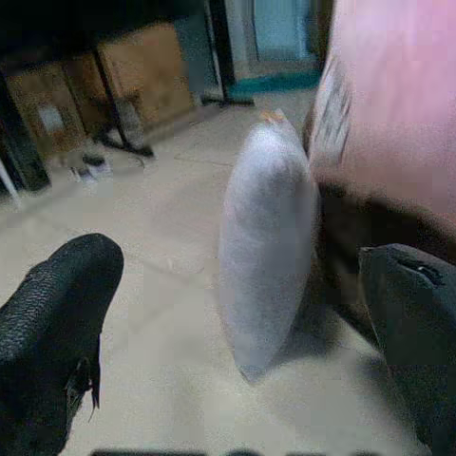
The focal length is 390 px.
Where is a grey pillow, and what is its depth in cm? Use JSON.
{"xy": [266, 247], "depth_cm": 54.6}
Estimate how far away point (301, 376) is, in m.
0.653
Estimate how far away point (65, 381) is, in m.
0.070
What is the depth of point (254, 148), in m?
0.544
